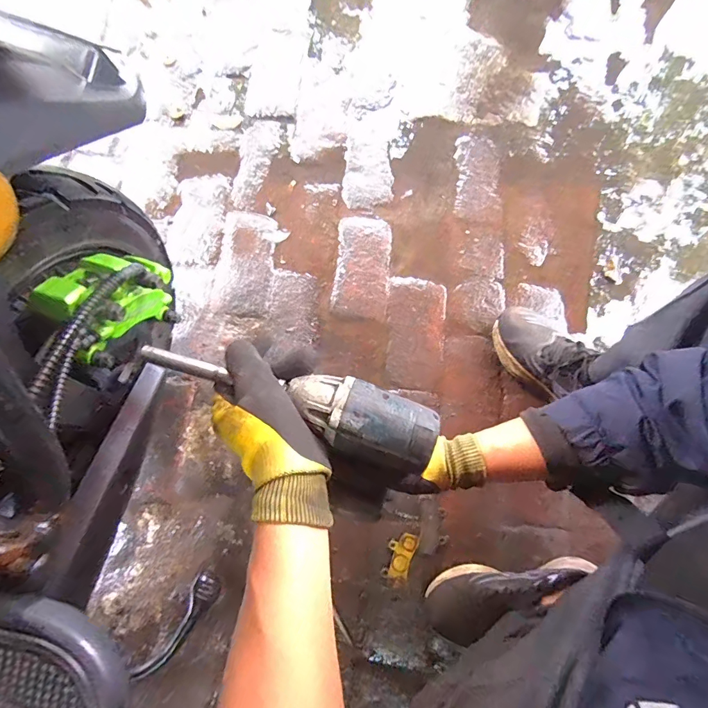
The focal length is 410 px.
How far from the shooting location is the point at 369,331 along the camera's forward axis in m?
0.692

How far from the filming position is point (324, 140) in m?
0.771

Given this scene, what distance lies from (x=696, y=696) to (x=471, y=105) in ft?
2.952

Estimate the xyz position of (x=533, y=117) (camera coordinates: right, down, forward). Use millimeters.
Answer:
(349, -459, 788)

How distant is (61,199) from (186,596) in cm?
55.4

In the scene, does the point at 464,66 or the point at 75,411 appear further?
the point at 464,66

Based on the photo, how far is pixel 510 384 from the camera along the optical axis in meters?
0.666

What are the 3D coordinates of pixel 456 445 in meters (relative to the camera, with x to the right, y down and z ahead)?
(0.101, 0.090, 0.401)

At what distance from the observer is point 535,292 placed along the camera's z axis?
2.322 feet

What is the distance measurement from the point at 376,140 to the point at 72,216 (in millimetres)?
583

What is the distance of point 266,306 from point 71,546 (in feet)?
1.473

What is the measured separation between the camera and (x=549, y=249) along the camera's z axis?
72.1cm

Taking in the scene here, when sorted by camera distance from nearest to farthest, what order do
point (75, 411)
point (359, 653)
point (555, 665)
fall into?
point (555, 665), point (75, 411), point (359, 653)

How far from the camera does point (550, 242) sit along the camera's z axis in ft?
2.376

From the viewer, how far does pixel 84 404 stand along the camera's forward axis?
1.263 ft

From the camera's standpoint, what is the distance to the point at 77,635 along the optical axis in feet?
0.625

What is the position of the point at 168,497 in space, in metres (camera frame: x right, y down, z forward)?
(-0.288, 0.223, 0.633)

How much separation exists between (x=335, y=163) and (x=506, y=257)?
368 mm

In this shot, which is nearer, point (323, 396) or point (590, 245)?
point (323, 396)

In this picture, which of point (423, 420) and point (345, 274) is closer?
point (423, 420)

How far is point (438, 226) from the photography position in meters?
0.736

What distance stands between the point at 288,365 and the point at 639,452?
30.7 cm

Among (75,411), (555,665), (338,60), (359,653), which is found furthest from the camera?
(338,60)
